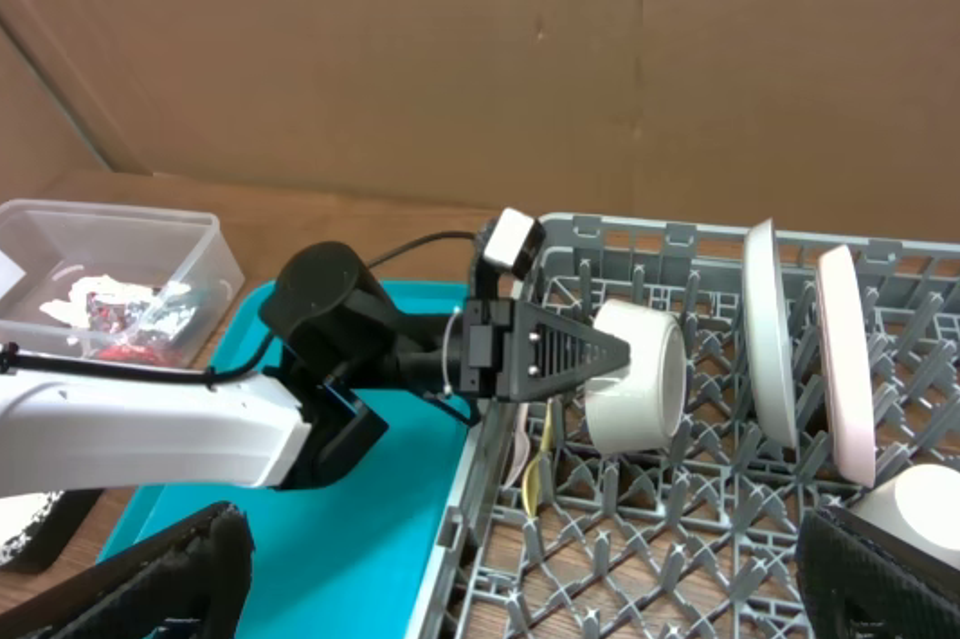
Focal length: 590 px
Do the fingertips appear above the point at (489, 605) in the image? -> yes
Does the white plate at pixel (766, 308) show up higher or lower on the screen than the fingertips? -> higher
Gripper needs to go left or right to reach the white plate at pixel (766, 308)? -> right
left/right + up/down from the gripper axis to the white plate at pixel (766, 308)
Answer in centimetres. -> right: 16.2 cm / down: 8.3 cm
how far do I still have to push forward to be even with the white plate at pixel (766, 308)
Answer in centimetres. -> 29.1 cm
